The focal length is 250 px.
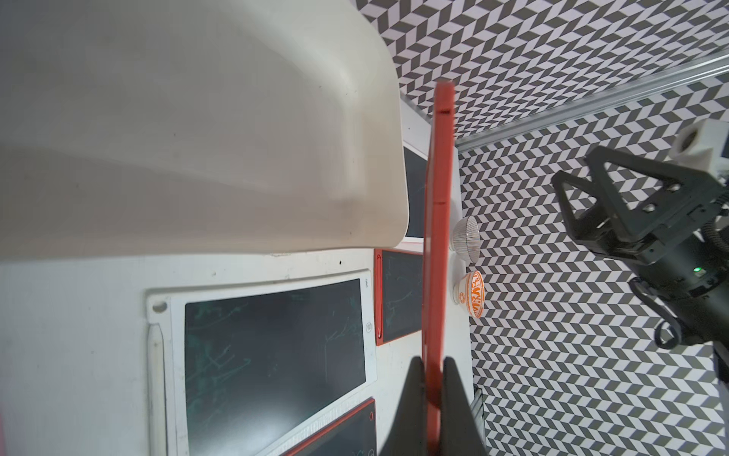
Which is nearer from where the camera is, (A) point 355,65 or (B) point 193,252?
(B) point 193,252

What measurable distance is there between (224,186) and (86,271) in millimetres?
122

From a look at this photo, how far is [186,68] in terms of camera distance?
24.5 cm

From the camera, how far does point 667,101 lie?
1.885ft

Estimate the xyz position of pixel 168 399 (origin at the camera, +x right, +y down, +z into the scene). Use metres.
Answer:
(-0.165, 0.127, 0.205)

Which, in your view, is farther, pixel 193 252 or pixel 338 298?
pixel 338 298

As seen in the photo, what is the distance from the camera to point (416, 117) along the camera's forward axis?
633 millimetres

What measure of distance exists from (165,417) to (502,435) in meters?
0.970

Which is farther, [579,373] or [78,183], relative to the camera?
[579,373]

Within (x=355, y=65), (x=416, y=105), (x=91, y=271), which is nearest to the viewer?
(x=91, y=271)

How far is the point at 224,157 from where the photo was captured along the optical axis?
0.267 m

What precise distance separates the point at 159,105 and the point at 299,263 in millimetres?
207

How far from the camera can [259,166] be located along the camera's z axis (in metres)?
0.290

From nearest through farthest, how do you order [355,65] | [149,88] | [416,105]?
1. [149,88]
2. [355,65]
3. [416,105]

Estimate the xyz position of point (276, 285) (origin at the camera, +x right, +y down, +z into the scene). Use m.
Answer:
(-0.117, 0.061, 0.311)

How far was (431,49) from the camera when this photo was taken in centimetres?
45.5

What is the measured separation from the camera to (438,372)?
2.92 inches

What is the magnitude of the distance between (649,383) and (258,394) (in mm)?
867

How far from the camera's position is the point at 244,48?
0.276 meters

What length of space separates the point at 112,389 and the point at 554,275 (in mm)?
874

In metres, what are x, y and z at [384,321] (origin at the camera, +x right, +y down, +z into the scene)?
(0.023, 0.152, 0.466)

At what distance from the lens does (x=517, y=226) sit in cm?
76.7

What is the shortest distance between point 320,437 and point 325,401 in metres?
0.039
